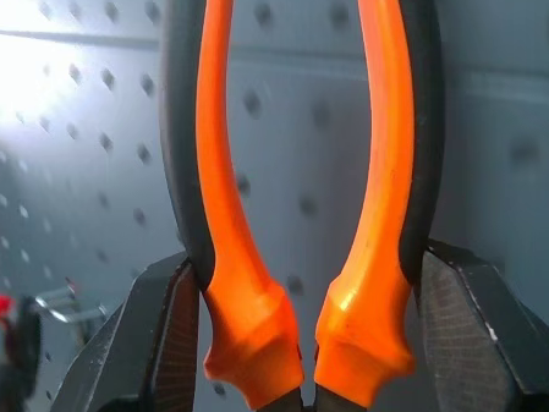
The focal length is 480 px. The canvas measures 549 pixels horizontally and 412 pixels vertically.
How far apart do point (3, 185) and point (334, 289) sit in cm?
22.0

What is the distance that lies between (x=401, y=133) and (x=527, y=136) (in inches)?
1.41

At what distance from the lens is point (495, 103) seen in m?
0.102

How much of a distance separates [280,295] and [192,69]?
4.4cm

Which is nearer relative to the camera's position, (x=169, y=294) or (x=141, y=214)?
(x=169, y=294)

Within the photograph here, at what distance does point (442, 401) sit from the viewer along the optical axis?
8.3 cm

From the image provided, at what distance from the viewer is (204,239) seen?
85 mm

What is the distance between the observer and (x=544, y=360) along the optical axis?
65 millimetres

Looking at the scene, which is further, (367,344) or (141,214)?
(141,214)

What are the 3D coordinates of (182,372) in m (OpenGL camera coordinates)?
(-0.015, -0.027, -0.078)

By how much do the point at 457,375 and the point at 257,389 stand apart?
0.035 meters

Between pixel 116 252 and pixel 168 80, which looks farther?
pixel 116 252

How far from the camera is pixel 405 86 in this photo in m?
0.081

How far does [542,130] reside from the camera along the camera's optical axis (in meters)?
0.099

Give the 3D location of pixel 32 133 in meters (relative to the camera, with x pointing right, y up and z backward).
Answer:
(-0.111, 0.033, -0.217)

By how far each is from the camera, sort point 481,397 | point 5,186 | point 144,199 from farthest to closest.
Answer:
point 5,186 > point 144,199 > point 481,397

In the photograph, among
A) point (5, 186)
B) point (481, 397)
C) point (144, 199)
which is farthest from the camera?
point (5, 186)

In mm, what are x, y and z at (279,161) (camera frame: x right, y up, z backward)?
(1, 12, -137)

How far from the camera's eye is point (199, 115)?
82mm

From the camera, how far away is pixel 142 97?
0.167 meters

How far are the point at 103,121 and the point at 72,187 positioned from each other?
37 mm

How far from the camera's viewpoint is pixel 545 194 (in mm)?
100
